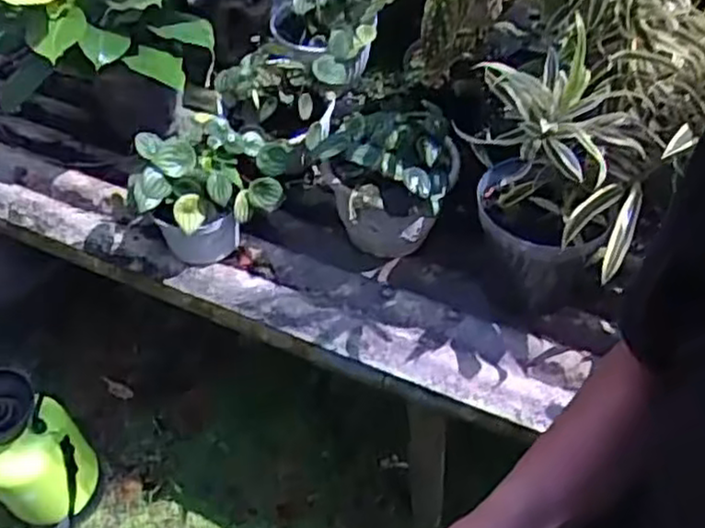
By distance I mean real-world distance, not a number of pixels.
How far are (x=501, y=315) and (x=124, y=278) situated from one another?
1.942ft

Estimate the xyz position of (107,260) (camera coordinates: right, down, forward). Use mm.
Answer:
(-388, -5, 1159)

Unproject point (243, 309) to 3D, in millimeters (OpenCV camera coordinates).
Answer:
(-162, 68, 1087)

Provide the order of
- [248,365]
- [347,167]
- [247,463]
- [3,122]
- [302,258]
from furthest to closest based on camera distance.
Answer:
[248,365] → [247,463] → [3,122] → [302,258] → [347,167]

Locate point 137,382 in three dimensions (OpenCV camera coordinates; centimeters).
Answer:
(-46.9, 25.8, 160.0)

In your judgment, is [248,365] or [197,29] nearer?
[197,29]

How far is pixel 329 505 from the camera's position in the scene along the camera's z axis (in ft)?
4.723

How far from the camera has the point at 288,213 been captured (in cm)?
114.4

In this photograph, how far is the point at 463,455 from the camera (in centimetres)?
141.6

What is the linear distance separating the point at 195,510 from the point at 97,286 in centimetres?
52.7

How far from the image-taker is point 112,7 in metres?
1.154

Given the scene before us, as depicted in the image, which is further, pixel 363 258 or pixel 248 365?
pixel 248 365

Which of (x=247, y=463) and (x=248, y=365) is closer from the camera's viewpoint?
(x=247, y=463)

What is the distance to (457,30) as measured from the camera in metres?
1.067

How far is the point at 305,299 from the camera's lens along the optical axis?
3.564 feet

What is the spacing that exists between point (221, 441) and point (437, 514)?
0.466 meters

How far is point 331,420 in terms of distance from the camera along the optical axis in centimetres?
154.7

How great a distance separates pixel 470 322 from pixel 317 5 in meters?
0.542

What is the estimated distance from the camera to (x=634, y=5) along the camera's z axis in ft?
2.720

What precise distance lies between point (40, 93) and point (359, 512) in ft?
3.219

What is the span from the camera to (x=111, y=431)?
1.539 m

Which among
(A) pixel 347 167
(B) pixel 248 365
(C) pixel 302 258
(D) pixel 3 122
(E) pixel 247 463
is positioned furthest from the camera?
(B) pixel 248 365

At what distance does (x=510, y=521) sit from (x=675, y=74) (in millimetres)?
615
